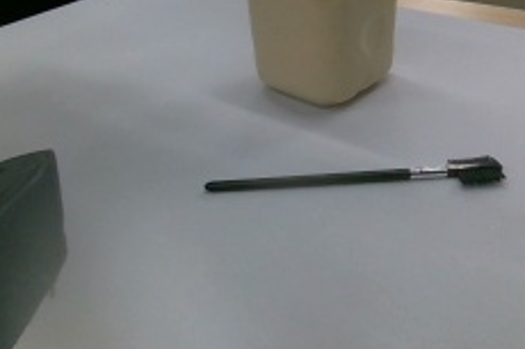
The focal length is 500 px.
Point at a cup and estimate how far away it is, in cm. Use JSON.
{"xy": [322, 7], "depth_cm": 29.8}
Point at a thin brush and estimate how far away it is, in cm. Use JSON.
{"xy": [352, 176], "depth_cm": 27.4}
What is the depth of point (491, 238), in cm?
23.0
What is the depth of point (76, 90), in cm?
41.1
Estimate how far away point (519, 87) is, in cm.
34.1
